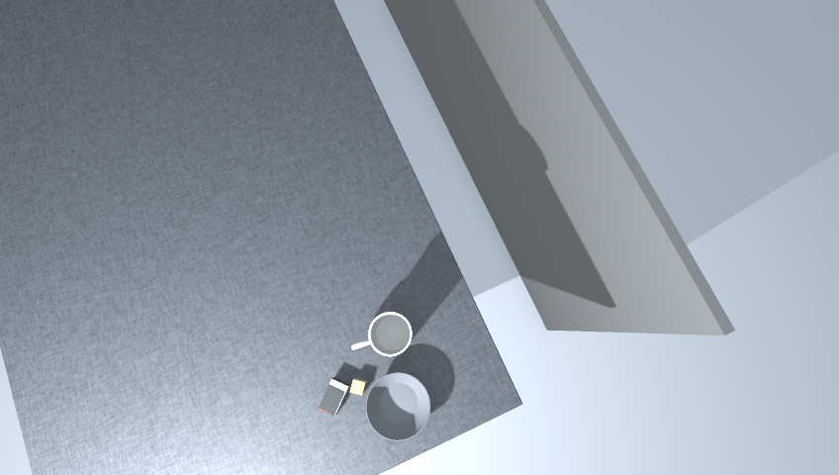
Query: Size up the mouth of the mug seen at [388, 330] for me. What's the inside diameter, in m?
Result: About 0.07 m.
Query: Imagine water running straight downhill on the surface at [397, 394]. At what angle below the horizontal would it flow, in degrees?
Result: About 0°.
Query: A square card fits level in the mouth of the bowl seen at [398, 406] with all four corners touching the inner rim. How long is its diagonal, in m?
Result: About 0.11 m.
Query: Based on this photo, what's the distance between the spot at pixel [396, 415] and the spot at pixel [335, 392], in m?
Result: About 0.12 m.
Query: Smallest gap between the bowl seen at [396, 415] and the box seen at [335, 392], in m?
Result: About 0.04 m.
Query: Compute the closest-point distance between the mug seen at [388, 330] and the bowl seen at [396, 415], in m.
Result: About 0.03 m.
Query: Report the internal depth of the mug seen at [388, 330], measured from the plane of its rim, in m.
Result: About 0.09 m.
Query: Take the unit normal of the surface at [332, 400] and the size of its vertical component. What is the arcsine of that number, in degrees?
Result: About 90°.
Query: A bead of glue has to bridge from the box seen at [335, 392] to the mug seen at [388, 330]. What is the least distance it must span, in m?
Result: About 0.07 m.
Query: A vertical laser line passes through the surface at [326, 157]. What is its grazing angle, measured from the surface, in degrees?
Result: About 90°.
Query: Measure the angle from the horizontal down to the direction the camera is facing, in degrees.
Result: About 78°.
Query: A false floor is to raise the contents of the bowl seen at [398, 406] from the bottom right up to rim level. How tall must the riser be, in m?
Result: About 0.04 m.
